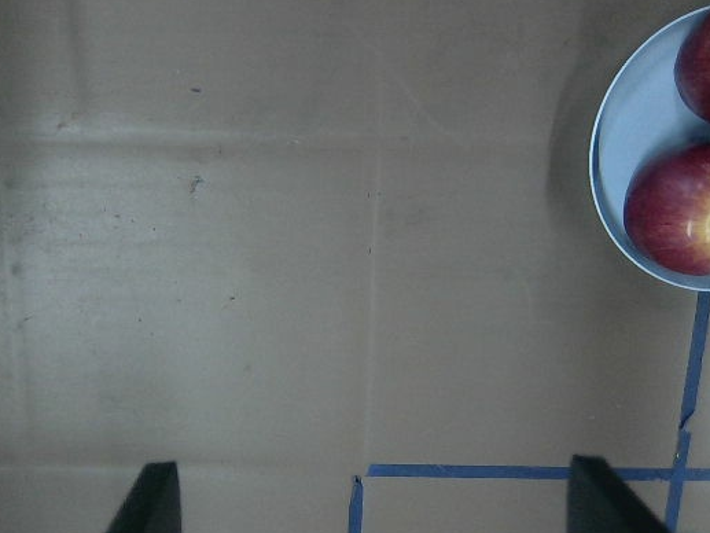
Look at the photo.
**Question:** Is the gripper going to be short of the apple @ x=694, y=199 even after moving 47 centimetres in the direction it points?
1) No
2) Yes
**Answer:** 1

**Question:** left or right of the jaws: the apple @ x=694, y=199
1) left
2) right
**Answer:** 2

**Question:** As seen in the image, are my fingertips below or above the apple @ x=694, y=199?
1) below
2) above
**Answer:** 1

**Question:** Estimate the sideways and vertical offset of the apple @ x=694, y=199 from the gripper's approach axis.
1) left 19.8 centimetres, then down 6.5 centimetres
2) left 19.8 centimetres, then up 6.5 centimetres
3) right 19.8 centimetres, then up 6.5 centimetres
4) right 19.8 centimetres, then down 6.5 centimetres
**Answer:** 3

